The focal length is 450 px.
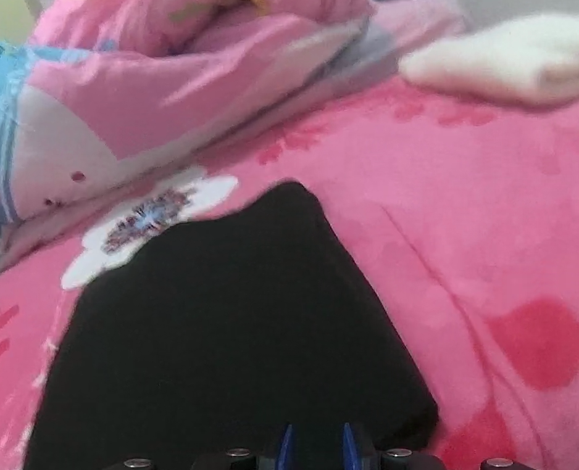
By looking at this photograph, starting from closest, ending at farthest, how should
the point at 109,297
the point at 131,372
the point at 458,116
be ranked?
1. the point at 131,372
2. the point at 109,297
3. the point at 458,116

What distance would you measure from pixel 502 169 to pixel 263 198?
188 millimetres

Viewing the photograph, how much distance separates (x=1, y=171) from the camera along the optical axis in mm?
580

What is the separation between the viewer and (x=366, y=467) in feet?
0.294

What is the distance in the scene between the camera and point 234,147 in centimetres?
63.2

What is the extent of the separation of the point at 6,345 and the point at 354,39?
0.640 m

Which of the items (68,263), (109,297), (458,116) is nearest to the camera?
(109,297)

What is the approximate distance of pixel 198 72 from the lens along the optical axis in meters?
0.545

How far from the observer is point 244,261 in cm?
30.6

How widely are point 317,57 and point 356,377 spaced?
550 millimetres

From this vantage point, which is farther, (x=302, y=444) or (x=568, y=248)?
(x=568, y=248)

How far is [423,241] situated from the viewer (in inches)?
10.70

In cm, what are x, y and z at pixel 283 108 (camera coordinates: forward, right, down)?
(64.0, -1.0, -18.0)

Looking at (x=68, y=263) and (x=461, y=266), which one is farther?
(x=68, y=263)

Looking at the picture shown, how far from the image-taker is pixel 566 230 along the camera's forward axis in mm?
230

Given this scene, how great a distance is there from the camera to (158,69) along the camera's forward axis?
0.527 metres

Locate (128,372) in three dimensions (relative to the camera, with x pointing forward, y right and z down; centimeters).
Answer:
(26.0, -9.9, 7.9)

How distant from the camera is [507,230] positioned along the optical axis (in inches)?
9.85

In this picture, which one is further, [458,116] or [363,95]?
[363,95]

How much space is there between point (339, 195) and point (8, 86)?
513mm

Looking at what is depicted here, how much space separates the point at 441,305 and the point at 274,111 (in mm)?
478

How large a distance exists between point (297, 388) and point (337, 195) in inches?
8.29

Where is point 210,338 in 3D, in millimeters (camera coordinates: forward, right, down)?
(252, -45, 57)
